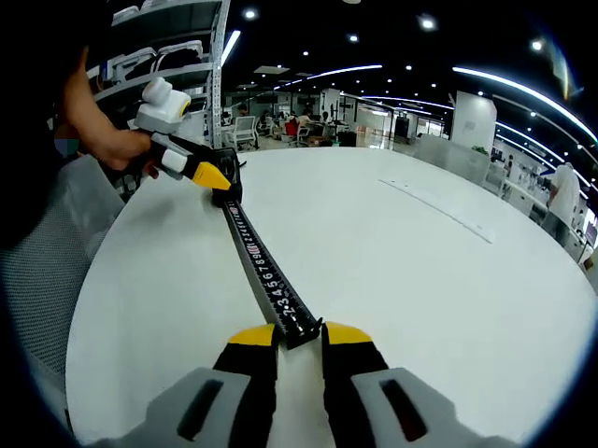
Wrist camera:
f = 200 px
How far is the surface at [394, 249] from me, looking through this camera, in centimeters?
Roughly 21.8 centimeters.

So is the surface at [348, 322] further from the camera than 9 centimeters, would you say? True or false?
true

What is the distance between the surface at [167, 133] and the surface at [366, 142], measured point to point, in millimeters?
Estimated: 5825 millimeters.

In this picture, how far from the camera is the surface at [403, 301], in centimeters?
That's 15.3 centimeters.

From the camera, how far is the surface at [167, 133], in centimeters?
I'd say 20.1 centimeters.

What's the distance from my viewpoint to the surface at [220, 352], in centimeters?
11.0 centimeters, roughly.

